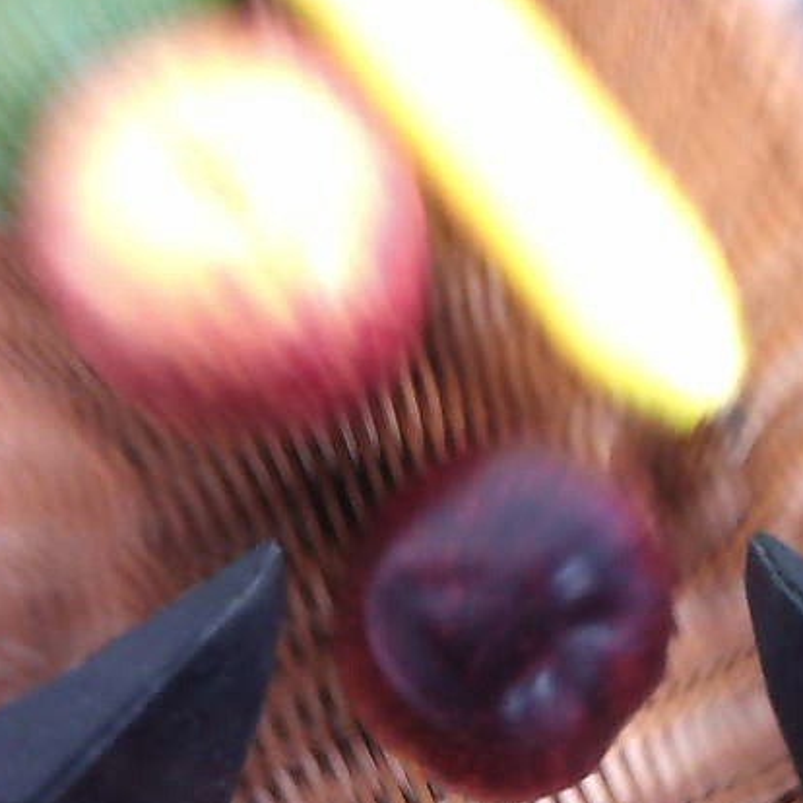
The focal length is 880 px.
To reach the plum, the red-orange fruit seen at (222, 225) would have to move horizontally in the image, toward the right.
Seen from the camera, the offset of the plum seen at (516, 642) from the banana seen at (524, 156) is 0.2 centimeters left, 8.7 centimeters down and 5.1 centimeters back.
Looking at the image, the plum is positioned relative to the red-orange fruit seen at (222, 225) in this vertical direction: down.
